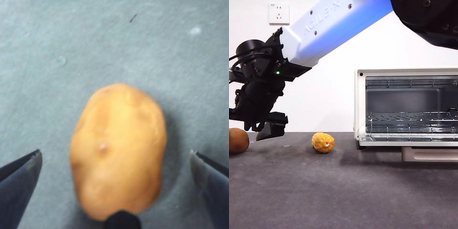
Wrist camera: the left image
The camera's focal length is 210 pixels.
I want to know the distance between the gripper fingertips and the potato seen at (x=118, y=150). 0.013 metres
